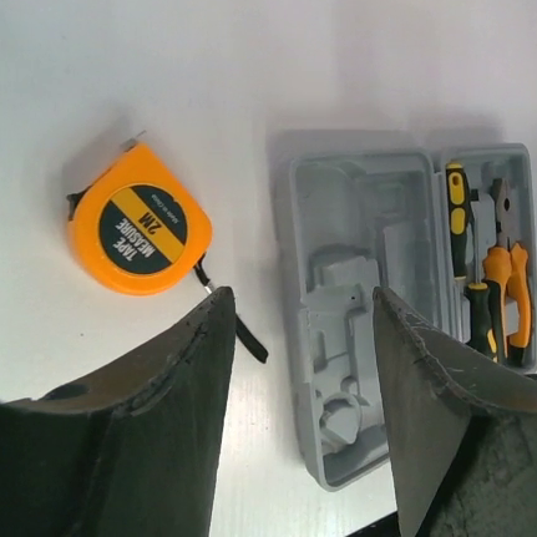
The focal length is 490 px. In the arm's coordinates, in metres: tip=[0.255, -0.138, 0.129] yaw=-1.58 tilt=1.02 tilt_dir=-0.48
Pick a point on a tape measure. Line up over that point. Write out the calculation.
Tape measure: pixel (138, 232)
Spot straight below the gripper: (179, 277)
Gap right in the picture: about -0.018 m
Gap up in the picture: about 0.022 m
Picture right, in the arm's axes = (cos(yaw), sin(yaw)) = (cos(-1.58), sin(-1.58)) = (-0.009, -1.000)
Picture up, in the arm's axes = (-sin(yaw), cos(yaw)) = (1.000, -0.009)
Move = gap right * picture right + gap up * picture up = -0.018 * (-0.009, -1.000) + 0.022 * (1.000, -0.009) = (0.022, 0.018) m
New position = tip + move = (0.255, -0.138) + (0.022, 0.018) = (0.277, -0.120) m
Distance to move = sqrt(0.022^2 + 0.018^2) = 0.028 m
Lined up before moving (within 0.02 m)? 0.028 >= 0.02, so no
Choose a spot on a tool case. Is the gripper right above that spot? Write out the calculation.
Tool case: pixel (363, 224)
Spot straight below the gripper: (179, 277)
Gap right in the picture: about 0.133 m
Gap up in the picture: about 0.025 m
Picture right, in the arm's axes = (cos(yaw), sin(yaw)) = (cos(-1.58), sin(-1.58)) = (-0.009, -1.000)
Picture up, in the arm's axes = (-sin(yaw), cos(yaw)) = (1.000, -0.009)
Move = gap right * picture right + gap up * picture up = 0.133 * (-0.009, -1.000) + 0.025 * (1.000, -0.009) = (0.024, -0.133) m
New position = tip + move = (0.255, -0.138) + (0.024, -0.133) = (0.279, -0.271) m
Distance to move = sqrt(0.024^2 + (-0.133)^2) = 0.135 m
Lined up (within 0.02 m)? 0.135 >= 0.02, so no
